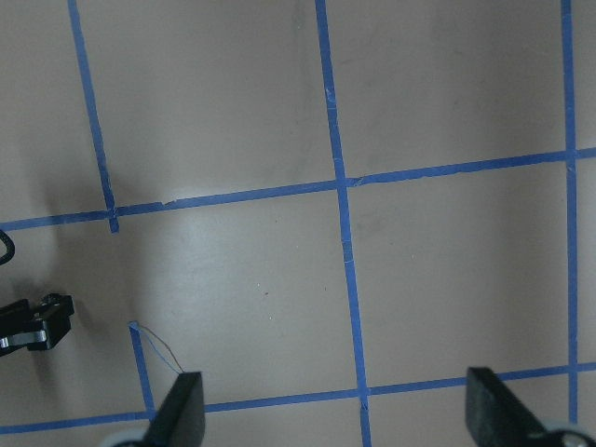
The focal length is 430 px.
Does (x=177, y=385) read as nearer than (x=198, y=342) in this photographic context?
Yes

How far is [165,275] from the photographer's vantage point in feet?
1.551

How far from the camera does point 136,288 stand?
47.6 centimetres

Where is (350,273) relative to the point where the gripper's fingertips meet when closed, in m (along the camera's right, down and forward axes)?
(0.043, -0.004, 0.310)

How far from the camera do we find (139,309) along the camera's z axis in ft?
1.576

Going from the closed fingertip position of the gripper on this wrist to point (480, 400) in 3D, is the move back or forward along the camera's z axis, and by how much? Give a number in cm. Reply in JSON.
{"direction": "back", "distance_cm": 2.6}

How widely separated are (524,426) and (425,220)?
0.361m

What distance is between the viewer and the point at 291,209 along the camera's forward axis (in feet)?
1.502

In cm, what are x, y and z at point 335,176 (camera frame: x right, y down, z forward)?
(3.7, -4.9, 45.1)

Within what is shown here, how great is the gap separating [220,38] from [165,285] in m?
0.264

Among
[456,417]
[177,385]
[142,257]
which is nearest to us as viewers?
[177,385]

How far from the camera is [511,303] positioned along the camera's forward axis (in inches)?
18.65

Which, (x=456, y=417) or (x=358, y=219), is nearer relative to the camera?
(x=358, y=219)

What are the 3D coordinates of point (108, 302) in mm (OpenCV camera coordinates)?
(-212, 87, 479)

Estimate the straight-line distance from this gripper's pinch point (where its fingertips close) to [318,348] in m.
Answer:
0.336

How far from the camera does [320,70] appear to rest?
432 millimetres

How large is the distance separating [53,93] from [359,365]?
43.5cm

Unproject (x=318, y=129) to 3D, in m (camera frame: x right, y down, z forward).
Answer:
(0.019, -0.096, 0.442)

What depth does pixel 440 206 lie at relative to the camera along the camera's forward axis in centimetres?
45.5

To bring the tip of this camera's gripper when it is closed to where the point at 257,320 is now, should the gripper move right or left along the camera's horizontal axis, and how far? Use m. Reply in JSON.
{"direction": "left", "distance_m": 0.059}

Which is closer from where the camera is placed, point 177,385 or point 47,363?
point 177,385

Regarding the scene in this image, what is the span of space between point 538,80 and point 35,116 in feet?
1.677

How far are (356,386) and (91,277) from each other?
31.9cm

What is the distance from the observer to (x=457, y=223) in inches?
18.04

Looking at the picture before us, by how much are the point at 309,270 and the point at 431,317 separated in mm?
145

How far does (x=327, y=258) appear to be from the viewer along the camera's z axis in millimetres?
467

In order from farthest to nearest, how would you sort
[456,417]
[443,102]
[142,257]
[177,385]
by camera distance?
[456,417] → [142,257] → [443,102] → [177,385]
